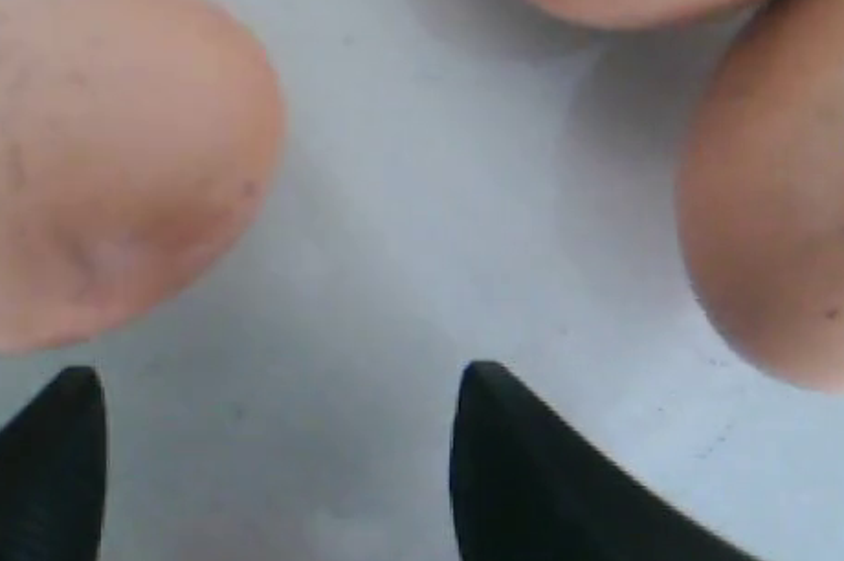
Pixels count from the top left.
How far apart sideways are the gripper tips and the brown egg at pixel column 48, row 147, and in what direction?
Answer: Left 3.1cm
Tell me how much farther the gripper must advance to line up with the brown egg at pixel column 48, row 147.
Answer: 1.0cm
